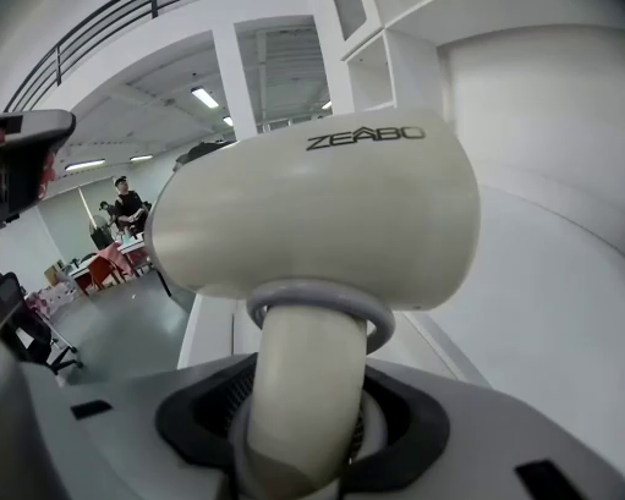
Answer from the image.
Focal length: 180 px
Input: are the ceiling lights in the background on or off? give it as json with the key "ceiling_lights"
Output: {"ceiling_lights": "on"}
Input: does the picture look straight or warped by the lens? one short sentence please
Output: it's clearly warped, with curved edges like a fisheye lens gives.
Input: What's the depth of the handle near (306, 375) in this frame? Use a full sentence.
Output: The z-distance from the camera to the handle near (306, 375) is 2 inches.
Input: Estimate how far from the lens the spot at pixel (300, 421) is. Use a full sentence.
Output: From the lens, the spot at pixel (300, 421) is about 2 inches away.
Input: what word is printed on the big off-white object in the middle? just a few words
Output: it says zeabo
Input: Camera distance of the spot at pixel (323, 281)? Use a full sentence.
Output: The spot at pixel (323, 281) appears at a camera distance of 3 inches.
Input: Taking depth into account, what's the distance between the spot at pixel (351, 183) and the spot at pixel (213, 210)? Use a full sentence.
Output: The estimated distance from the spot at pixel (213, 210) to the spot at pixel (351, 183) is 2 inches.
